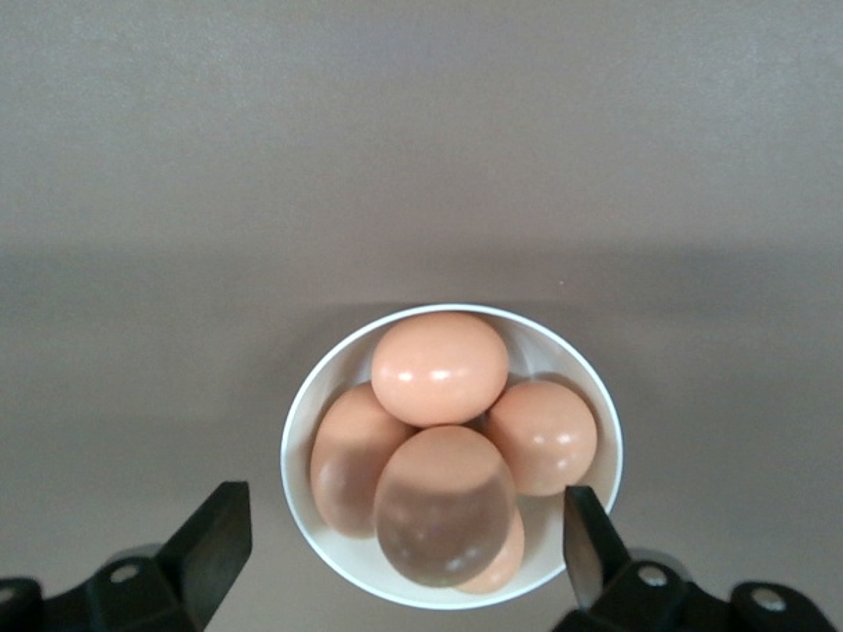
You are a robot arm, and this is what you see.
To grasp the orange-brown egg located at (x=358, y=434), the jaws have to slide left.
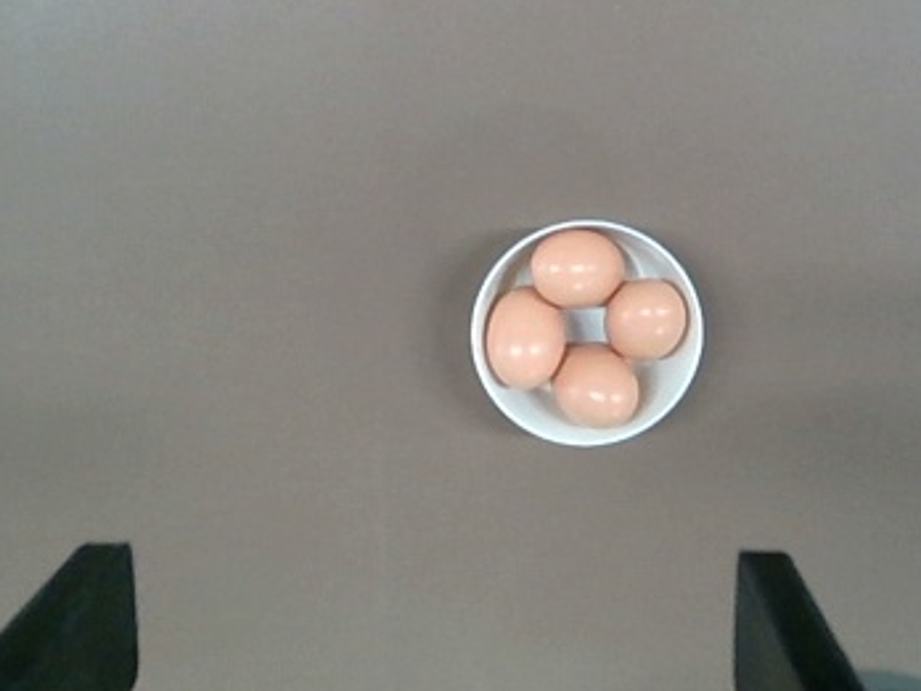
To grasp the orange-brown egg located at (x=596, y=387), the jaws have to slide right.
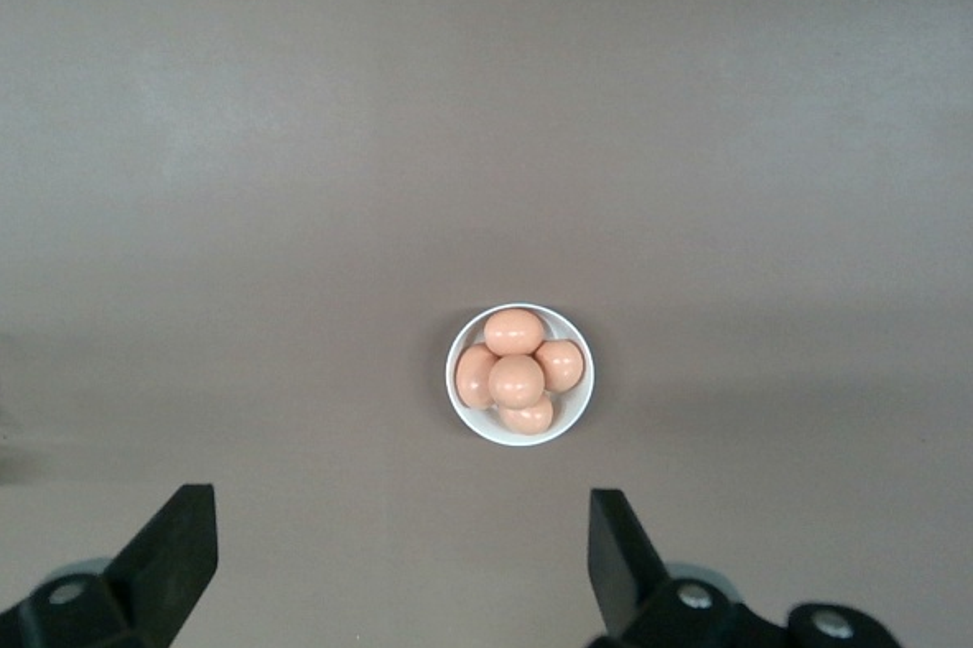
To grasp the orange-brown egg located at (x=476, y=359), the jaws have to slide right.
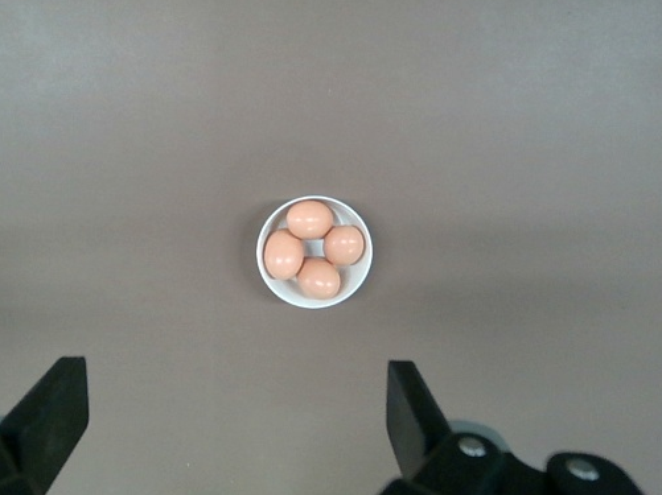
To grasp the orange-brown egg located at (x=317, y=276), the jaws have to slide right.
